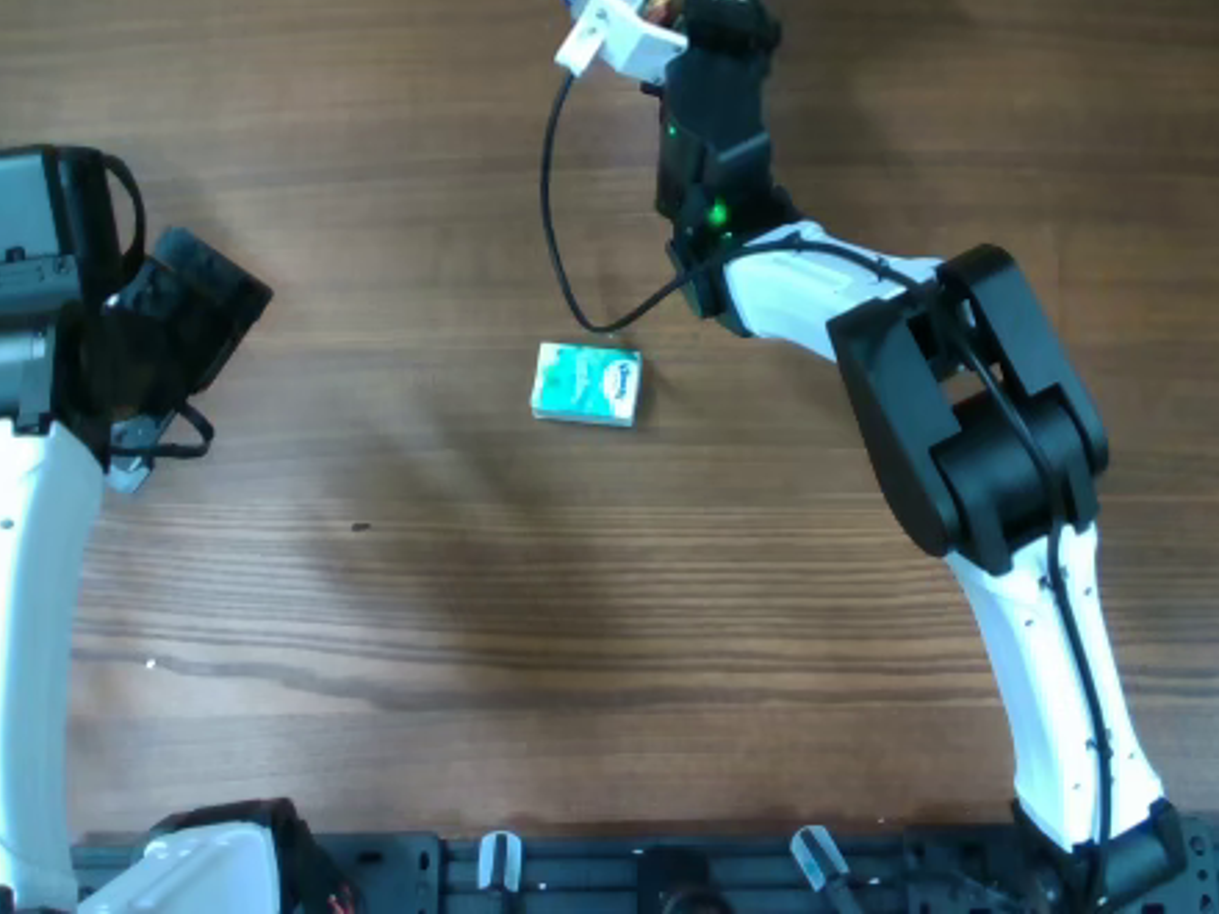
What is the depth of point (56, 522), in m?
0.48
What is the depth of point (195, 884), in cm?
58.6
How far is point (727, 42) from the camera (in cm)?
82.5
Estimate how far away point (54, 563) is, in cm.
47.2
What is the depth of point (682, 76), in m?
0.74
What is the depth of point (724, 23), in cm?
80.4
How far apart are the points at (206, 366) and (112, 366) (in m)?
0.15
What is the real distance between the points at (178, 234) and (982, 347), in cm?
43.0
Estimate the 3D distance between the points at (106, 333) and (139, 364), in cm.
6.9
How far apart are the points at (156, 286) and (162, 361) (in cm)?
6.1
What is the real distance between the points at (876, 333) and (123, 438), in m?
0.39
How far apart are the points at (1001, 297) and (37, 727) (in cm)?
44.1
